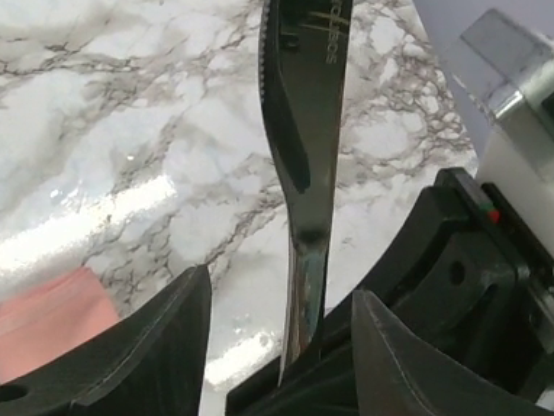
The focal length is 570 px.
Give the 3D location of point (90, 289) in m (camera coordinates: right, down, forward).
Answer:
(-0.128, 0.056, 0.394)

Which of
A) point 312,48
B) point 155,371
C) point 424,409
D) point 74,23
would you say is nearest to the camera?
point 424,409

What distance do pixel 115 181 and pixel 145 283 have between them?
0.08 metres

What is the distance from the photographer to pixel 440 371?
3.45 inches

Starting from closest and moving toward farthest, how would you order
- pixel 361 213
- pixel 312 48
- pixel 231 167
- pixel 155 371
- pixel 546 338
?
pixel 155 371, pixel 312 48, pixel 546 338, pixel 231 167, pixel 361 213

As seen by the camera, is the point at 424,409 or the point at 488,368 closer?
the point at 424,409

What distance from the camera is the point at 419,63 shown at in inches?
26.38

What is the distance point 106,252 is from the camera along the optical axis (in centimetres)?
43.0

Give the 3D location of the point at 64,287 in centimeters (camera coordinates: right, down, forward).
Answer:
(-14.0, 5.3, 37.8)

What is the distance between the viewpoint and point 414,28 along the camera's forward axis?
2.220 feet

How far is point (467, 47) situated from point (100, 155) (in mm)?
333

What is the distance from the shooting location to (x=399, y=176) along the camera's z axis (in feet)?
2.03

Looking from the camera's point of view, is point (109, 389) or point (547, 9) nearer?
point (109, 389)

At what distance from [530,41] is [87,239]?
349 mm

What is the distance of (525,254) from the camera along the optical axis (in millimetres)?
180

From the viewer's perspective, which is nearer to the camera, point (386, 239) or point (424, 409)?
point (424, 409)

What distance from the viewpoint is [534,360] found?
171 mm

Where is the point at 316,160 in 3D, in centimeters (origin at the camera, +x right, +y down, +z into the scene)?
(1.1, -1.3, 15.6)

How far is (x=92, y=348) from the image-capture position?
102 mm

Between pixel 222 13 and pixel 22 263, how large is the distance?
0.28 m

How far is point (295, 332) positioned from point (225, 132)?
1.084ft

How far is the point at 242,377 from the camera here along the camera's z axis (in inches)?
18.58

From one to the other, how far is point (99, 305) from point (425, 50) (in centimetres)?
48.8
